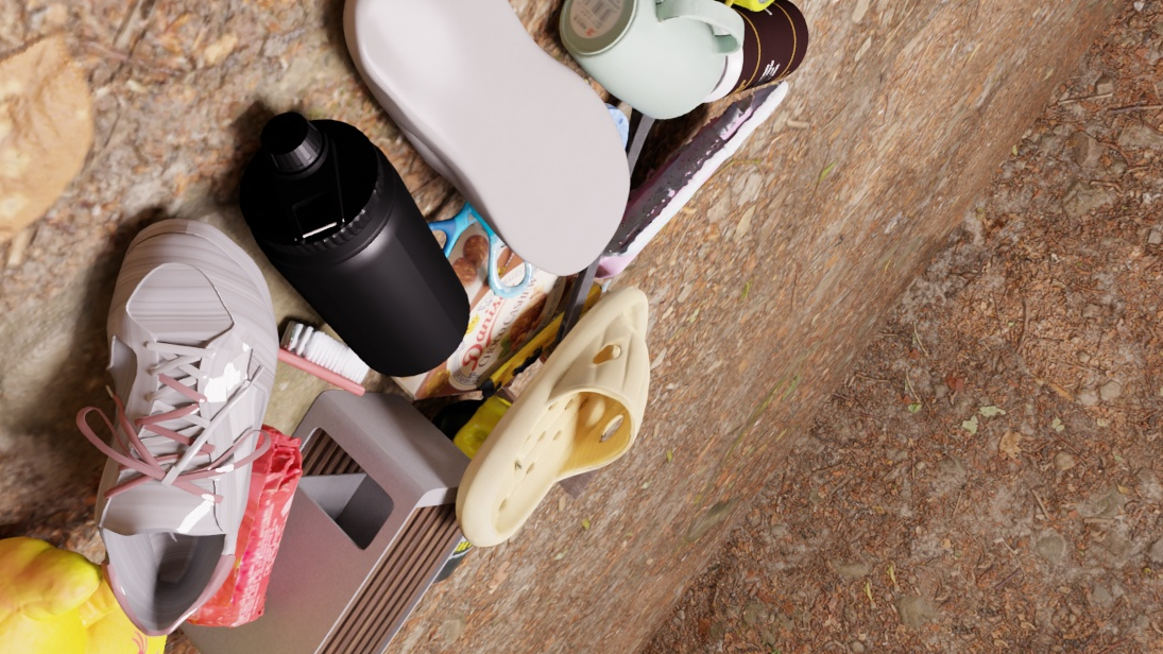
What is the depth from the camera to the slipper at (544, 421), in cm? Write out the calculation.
Edges: (647, 298), (462, 530)
Actual size across the view ≈ 23.1 cm
Size in pixels = √((647 - 462)² + (530 - 298)²) = 297 px
Focal length ≈ 970 px
Distance = focal length × actual size / size in pixels = 970 × 23.1 / 297 = 75.4 cm
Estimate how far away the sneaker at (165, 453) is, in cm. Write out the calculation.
Edges: (230, 238), (125, 614)
Actual size across the view ≈ 20.6 cm
Size in pixels = √((230 - 125)² + (614 - 238)²) = 390 px
Distance = focal length × actual size / size in pixels = 970 × 20.6 / 390 = 51.2 cm
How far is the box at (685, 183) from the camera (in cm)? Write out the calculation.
Edges: (785, 81), (597, 279)
Actual size across the view ≈ 23.3 cm
Size in pixels = √((785 - 597)² + (279 - 81)²) = 273 px
Distance = focal length × actual size / size in pixels = 970 × 23.3 / 273 = 82.8 cm
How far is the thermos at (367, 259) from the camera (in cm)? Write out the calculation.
Edges: (260, 134), (455, 351)
Actual size across the view ≈ 17.1 cm
Size in pixels = √((455 - 260)² + (351 - 134)²) = 292 px
Distance = focal length × actual size / size in pixels = 970 × 17.1 / 292 = 56.8 cm
